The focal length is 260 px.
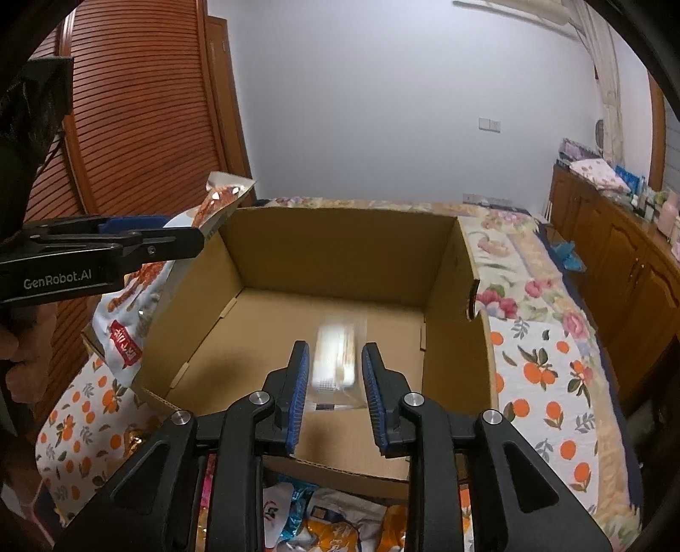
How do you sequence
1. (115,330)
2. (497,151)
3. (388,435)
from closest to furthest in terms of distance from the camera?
(388,435) < (115,330) < (497,151)

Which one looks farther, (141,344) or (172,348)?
(172,348)

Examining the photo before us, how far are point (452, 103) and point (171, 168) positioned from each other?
1761 mm

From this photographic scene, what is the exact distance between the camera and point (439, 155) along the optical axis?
165.8 centimetres

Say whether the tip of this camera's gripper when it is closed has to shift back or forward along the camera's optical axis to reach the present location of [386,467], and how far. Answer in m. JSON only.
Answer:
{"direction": "forward", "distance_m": 0.041}

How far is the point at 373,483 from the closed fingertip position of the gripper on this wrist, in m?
0.07

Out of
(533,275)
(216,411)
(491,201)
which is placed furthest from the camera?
(491,201)

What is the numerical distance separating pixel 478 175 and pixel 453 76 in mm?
776

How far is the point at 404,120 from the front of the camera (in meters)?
1.57

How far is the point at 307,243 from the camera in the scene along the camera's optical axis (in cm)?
30.7

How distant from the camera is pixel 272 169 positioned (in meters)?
2.09

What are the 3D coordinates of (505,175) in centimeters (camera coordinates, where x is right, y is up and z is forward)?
(131.9, 81.1, 156.2)

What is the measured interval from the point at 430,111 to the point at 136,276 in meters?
1.96

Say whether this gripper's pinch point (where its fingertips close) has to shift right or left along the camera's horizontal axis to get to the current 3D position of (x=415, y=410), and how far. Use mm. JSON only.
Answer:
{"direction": "right", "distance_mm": 23}

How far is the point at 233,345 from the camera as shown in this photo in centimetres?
29.5

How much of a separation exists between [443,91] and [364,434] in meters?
1.98

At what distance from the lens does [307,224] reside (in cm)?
29.3

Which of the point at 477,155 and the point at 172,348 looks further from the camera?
the point at 477,155

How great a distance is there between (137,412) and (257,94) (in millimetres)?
2251

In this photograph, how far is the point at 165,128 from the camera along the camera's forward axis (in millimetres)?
721

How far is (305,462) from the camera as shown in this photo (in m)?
0.08

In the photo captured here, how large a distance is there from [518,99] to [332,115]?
1.42 m

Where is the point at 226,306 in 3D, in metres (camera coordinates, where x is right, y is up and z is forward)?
(-0.150, -0.035, 0.347)

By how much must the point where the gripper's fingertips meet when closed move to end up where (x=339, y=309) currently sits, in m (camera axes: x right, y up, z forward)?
(0.007, 0.002, 0.196)

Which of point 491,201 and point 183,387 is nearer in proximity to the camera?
point 183,387

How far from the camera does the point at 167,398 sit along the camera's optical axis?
233mm

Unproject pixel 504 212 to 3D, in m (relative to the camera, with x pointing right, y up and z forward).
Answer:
(0.880, 0.355, 1.104)
